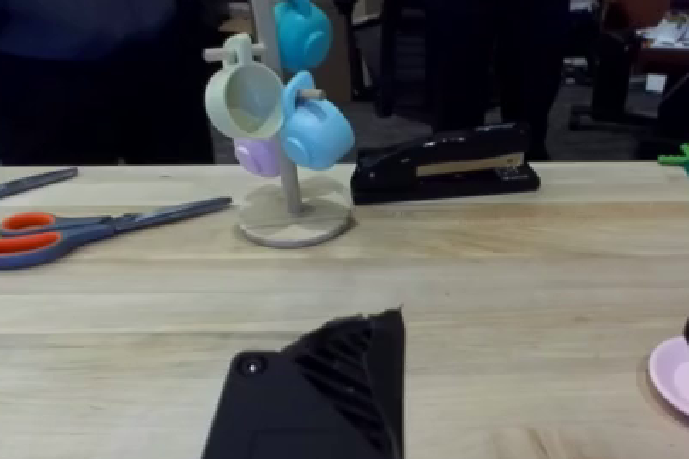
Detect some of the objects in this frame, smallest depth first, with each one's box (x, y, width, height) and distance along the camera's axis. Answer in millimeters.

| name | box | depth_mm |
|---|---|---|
| blue toy mug | [281, 72, 74, 97] | 470 |
| purple toy mug | [234, 138, 46, 39] | 512 |
| black stapler | [351, 123, 190, 82] | 590 |

